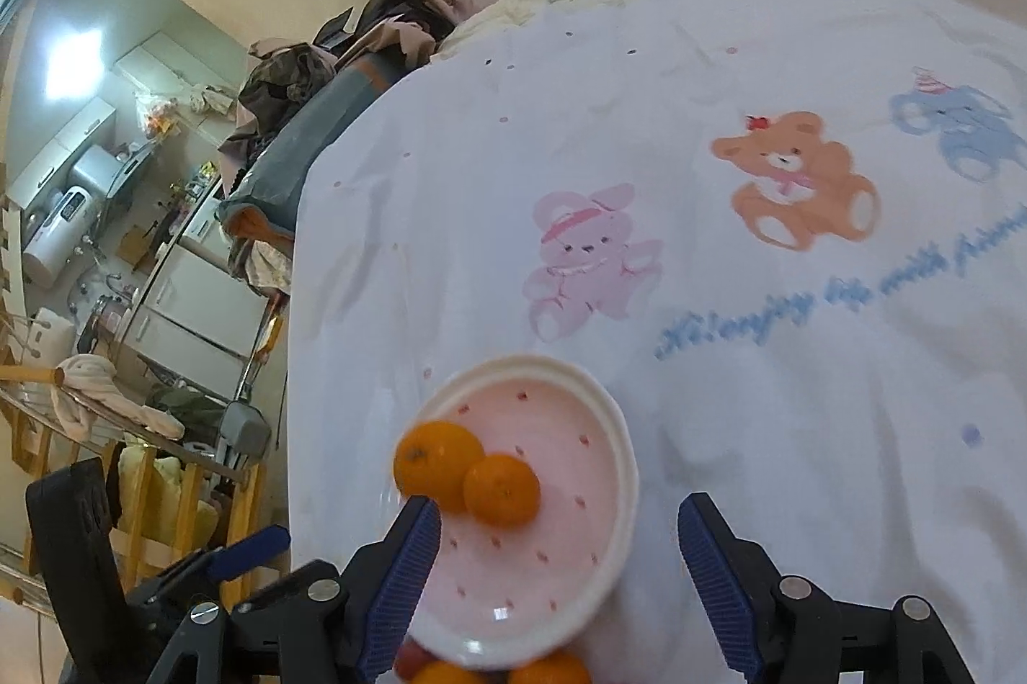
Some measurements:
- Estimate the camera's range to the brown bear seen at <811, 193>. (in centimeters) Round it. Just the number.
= 24
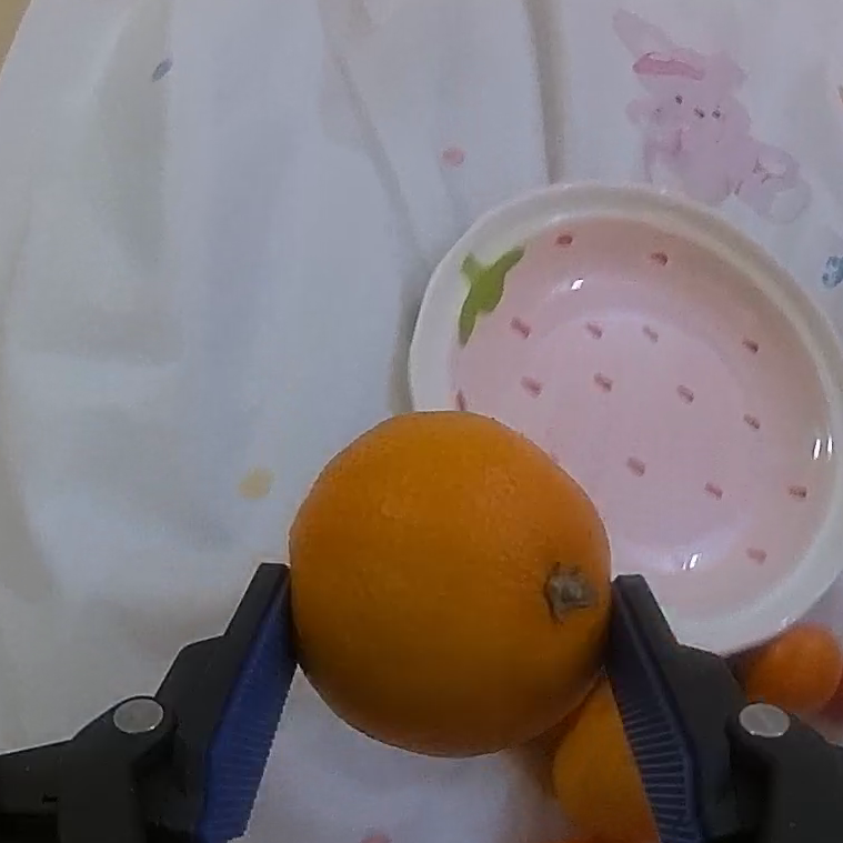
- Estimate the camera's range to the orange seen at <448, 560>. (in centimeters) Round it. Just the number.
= 10
